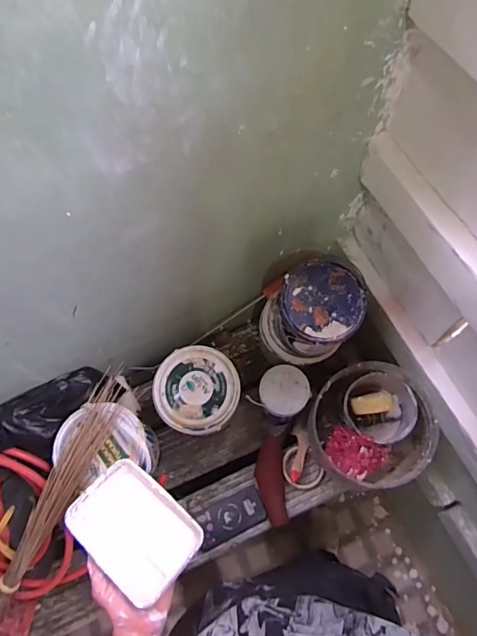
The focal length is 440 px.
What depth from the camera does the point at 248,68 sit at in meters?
0.51

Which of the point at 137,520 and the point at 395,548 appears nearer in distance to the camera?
the point at 137,520

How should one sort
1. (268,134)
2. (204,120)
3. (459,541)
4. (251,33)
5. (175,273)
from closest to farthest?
(251,33) < (204,120) < (268,134) < (175,273) < (459,541)

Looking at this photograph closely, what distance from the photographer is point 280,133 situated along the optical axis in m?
0.62

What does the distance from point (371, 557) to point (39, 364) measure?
1161 millimetres

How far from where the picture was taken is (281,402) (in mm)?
936

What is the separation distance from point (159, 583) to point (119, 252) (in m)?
0.46

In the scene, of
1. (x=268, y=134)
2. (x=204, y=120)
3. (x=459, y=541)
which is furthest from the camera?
(x=459, y=541)

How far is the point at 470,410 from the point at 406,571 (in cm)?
83.7

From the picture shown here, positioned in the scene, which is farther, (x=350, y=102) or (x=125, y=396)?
(x=125, y=396)

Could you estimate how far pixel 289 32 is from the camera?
0.49 meters

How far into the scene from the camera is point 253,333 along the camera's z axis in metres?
1.13

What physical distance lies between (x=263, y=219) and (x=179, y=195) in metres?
0.20

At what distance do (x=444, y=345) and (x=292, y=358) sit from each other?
0.30 metres

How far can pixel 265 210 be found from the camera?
0.77 meters

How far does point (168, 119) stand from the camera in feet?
1.72

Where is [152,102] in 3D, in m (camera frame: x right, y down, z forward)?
(-0.098, -0.245, 0.499)

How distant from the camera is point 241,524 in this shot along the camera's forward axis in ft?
3.13

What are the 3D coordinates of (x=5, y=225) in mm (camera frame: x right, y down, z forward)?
(-292, -116, 548)

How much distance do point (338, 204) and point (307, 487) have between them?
0.62m

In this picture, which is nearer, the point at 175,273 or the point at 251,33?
the point at 251,33

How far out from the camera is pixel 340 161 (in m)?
0.73

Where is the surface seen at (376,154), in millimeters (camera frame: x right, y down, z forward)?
(223, -265, 710)
